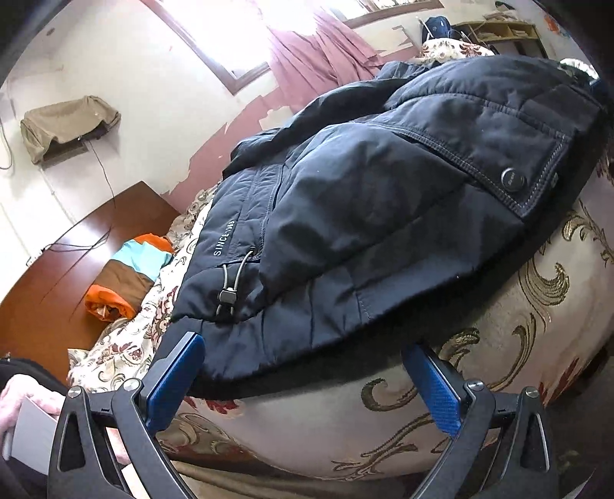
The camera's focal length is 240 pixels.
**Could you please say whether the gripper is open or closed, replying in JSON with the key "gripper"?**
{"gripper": "open"}

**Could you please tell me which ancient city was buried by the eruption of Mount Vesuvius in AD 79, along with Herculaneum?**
Pompeii was buried along with Herculaneum when Mount Vesuvius erupted in AD 79.

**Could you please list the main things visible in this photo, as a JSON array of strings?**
["dark padded jacket", "floral bedspread", "wooden headboard", "pink curtain", "window", "orange, brown and light blue fabric", "cloth-covered object on the wall", "gripper jaws with blue pads"]

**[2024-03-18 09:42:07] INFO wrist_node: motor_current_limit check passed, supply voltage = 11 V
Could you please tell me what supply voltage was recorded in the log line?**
The recorded supply voltage was 11 V.

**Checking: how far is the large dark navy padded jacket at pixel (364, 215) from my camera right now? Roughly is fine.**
Roughly 0.12 meters.

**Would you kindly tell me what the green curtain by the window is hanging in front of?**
The curtain by the window is actually pink rather than green, and it hangs in front of the window and part of the wall.

